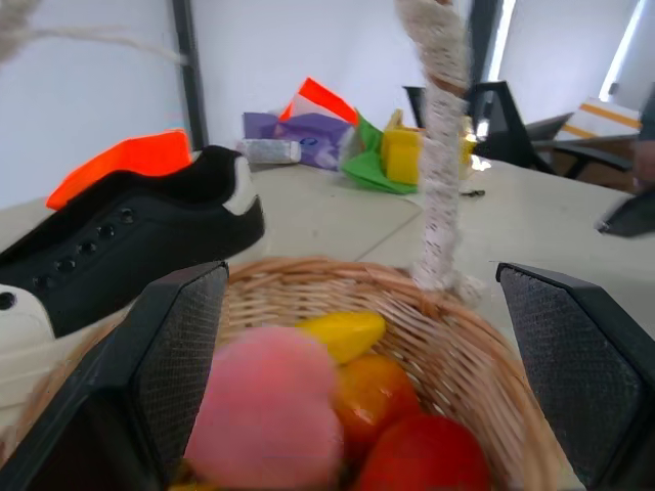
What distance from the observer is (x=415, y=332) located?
21.4 cm

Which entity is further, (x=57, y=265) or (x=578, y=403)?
(x=57, y=265)

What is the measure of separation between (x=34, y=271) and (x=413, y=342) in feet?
0.78

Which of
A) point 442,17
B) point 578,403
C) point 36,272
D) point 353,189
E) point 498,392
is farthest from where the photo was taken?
point 353,189

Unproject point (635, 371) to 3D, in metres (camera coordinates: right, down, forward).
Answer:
(0.045, 0.018, 0.058)

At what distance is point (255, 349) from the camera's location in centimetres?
17.5

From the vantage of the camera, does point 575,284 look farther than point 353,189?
No

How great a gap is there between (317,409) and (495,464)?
0.250 feet

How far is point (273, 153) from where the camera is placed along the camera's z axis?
61.7 cm

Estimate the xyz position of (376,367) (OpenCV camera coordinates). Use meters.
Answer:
(0.026, 0.063, 0.212)

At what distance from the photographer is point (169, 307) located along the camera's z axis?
70 millimetres

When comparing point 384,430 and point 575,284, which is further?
point 384,430

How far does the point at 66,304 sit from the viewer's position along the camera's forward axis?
0.25 m

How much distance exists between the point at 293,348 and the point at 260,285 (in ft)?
0.21

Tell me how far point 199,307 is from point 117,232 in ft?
0.71

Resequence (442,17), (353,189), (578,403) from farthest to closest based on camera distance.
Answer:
(353,189)
(442,17)
(578,403)

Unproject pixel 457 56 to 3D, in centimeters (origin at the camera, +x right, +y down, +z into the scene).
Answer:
(4.6, -6.8, 14.1)

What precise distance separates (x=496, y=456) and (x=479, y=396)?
0.03m

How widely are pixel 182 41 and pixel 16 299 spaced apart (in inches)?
28.51

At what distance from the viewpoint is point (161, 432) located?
0.07 m

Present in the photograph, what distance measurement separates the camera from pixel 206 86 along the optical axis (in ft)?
2.92

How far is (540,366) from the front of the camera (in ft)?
0.27

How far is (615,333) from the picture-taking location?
0.06 meters
